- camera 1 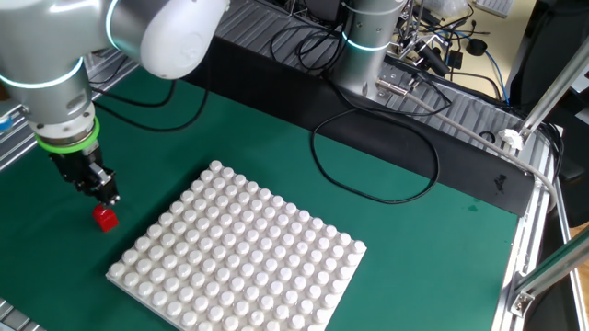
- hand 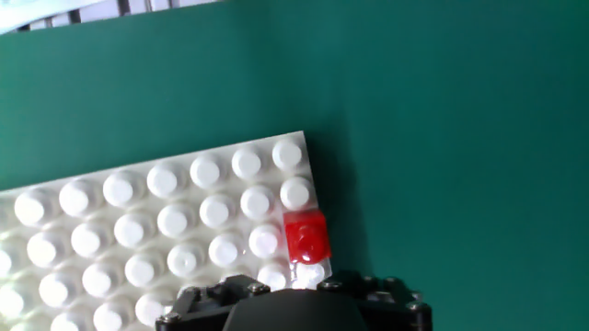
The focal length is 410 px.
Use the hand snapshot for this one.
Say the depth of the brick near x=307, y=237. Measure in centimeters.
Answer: 30.7 centimeters.
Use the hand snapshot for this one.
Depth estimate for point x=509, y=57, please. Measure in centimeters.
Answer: 36.6 centimeters.
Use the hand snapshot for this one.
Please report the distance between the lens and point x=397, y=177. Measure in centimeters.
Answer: 37.0 centimeters.
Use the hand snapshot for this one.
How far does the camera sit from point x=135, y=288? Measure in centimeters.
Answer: 33.4 centimeters.
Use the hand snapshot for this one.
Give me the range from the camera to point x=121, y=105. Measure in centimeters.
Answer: 33.2 centimeters.
